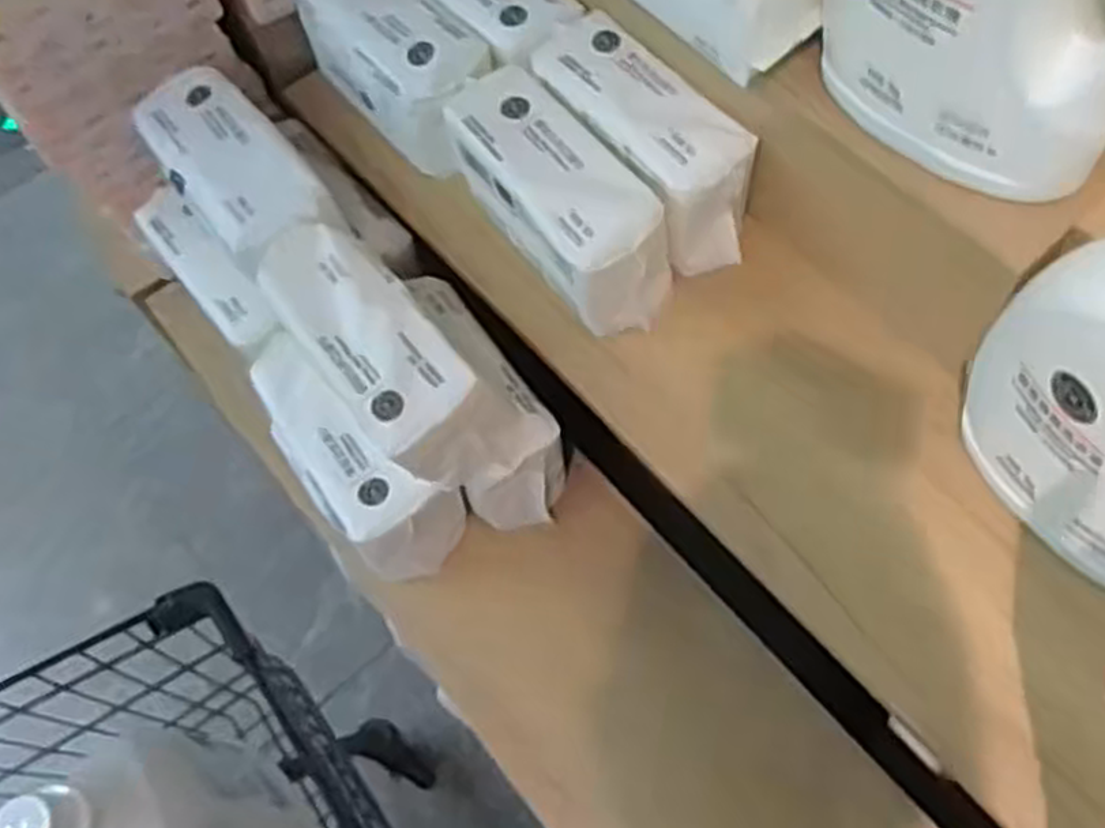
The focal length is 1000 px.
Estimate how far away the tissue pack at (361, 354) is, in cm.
69.7
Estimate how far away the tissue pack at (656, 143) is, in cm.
76.4
